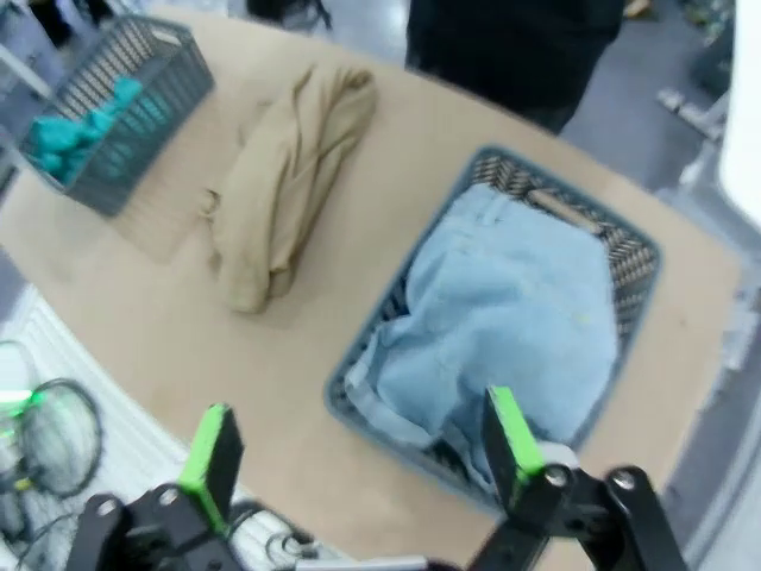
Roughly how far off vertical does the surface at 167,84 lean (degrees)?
5 deg
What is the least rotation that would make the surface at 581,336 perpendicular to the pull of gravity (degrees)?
13 deg
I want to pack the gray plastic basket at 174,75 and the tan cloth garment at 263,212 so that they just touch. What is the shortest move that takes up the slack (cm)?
12.5 cm
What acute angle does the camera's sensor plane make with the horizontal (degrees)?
15 deg
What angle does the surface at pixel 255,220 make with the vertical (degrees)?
83 deg
